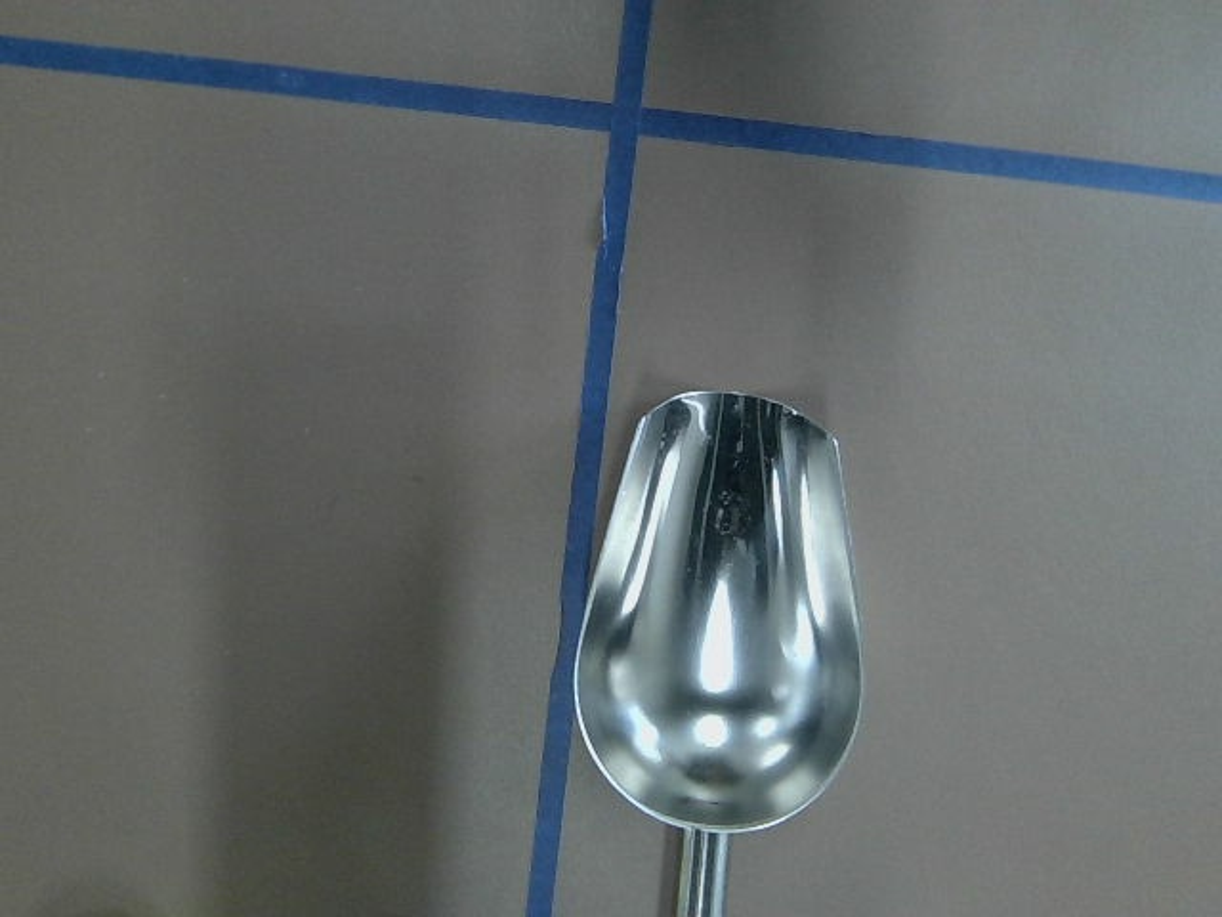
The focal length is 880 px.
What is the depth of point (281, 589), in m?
0.332
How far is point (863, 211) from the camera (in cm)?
32.6
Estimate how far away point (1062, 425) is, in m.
0.334
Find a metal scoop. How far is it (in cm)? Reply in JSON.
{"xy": [722, 619], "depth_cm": 31.5}
